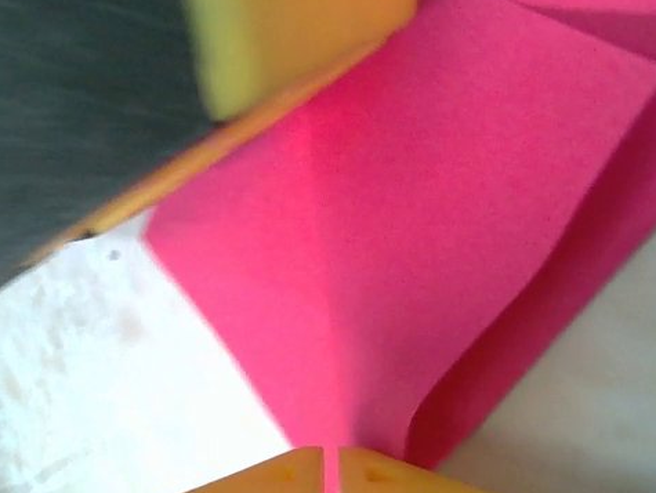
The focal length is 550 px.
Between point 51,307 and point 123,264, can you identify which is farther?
point 51,307

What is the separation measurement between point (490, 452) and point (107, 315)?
12.8 cm

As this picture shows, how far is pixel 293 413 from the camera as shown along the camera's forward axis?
4.48 inches

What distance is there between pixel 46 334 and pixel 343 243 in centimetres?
15.7

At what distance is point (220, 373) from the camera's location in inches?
5.17

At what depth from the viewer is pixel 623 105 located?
67 millimetres

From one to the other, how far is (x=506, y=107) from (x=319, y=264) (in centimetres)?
4.5

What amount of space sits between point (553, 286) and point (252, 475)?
0.166 feet

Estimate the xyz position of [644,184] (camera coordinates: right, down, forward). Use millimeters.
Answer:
(39, -8, 67)

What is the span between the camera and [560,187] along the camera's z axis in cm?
7.4

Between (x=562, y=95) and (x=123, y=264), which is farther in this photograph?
(x=123, y=264)

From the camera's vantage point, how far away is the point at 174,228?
0.138 metres

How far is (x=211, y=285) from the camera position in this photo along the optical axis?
0.425 feet

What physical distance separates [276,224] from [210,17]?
6.8 cm

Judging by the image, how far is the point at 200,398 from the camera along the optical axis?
13.8 cm

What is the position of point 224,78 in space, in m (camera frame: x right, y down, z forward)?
(-0.009, -0.014, 0.047)

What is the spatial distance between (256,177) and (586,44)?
0.219 feet

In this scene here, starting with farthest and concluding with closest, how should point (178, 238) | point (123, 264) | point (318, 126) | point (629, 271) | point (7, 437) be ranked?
point (7, 437)
point (123, 264)
point (178, 238)
point (318, 126)
point (629, 271)

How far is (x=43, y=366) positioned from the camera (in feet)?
0.695

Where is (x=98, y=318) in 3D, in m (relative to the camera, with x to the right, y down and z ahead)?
(-0.074, 0.023, 0.174)

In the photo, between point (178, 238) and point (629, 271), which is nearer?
point (629, 271)

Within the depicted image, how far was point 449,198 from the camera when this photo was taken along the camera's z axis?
0.278 ft

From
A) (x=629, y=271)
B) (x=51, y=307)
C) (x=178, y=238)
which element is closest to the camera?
(x=629, y=271)
